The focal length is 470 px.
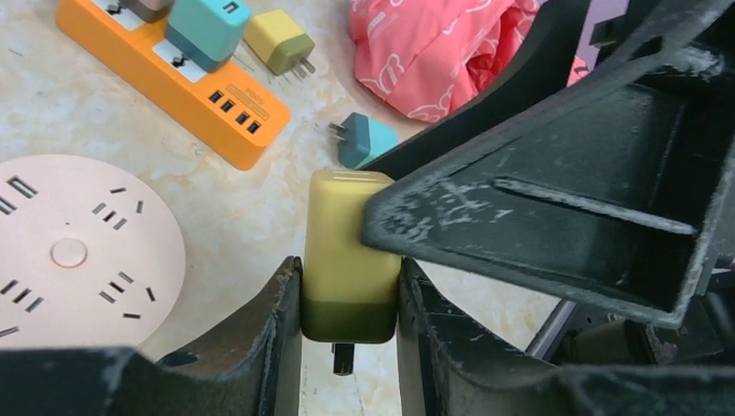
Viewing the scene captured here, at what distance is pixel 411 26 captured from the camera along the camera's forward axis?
403 mm

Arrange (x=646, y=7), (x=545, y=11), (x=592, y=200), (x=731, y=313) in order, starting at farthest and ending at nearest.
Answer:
(x=731, y=313)
(x=545, y=11)
(x=646, y=7)
(x=592, y=200)

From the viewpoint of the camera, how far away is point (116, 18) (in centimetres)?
28.3

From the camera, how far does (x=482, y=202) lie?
117 millimetres

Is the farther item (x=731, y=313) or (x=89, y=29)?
(x=731, y=313)

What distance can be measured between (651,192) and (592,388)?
0.11m

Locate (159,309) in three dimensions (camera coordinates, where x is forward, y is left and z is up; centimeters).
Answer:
(22.4, 10.2, -5.0)

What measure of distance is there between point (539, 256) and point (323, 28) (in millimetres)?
396

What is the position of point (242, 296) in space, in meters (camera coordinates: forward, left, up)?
(0.283, 0.077, -0.054)

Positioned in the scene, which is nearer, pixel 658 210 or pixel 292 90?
pixel 658 210

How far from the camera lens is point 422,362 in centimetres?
7.5

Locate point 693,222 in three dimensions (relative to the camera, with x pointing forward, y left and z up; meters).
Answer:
(0.113, -0.078, -0.003)

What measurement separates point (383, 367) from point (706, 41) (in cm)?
26.3

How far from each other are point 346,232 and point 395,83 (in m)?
0.32

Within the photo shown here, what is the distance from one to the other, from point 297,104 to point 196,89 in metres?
0.11

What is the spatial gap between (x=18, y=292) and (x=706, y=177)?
0.811 ft

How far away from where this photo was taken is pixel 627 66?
0.11m

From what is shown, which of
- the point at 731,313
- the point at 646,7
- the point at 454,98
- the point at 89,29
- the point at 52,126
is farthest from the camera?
the point at 454,98

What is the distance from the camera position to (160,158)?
0.962ft

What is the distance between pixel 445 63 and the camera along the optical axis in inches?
15.87

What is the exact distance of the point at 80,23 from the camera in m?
0.28

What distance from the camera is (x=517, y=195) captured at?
118 millimetres

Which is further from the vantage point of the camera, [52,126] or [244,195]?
[244,195]
